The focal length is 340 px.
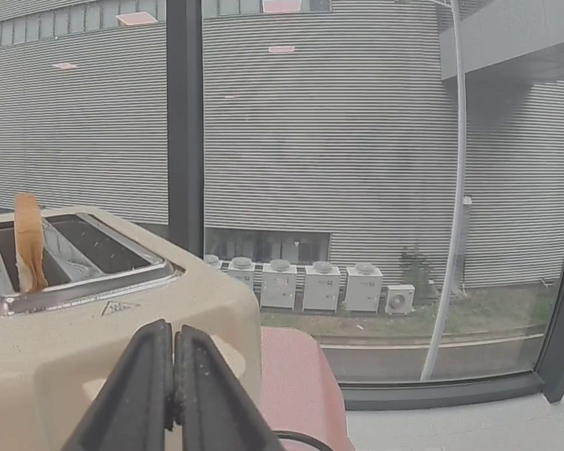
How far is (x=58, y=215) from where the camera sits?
23.0 cm

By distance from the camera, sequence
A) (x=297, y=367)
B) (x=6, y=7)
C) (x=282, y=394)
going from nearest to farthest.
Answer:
1. (x=282, y=394)
2. (x=297, y=367)
3. (x=6, y=7)

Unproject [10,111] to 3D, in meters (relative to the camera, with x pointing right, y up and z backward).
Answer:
(-1.088, 0.437, -1.043)

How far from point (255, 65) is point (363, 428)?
1.289 m

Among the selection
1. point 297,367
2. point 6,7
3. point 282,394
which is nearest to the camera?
point 282,394

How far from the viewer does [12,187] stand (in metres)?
1.123

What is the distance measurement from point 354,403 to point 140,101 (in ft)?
4.385

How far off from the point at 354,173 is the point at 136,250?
977mm

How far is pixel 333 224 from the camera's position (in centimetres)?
113.8

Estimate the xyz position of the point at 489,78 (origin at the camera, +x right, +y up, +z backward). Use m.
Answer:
(0.685, 0.420, -0.999)

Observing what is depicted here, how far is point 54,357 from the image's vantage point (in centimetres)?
8.5

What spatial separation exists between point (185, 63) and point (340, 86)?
18.93 inches

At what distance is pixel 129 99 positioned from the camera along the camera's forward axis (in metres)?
1.036

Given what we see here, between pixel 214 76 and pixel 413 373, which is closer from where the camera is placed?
pixel 214 76

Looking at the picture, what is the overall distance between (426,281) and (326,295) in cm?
34.3

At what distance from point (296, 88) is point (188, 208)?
50.1cm

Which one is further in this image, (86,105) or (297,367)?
(86,105)

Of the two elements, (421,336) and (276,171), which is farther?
(421,336)

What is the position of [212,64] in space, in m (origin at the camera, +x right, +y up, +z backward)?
(-0.201, 0.504, -0.990)

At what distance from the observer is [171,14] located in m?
0.863

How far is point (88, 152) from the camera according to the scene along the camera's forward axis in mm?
1087

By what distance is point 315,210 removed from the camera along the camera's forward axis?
1.126 metres

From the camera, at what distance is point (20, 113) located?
1.048 metres
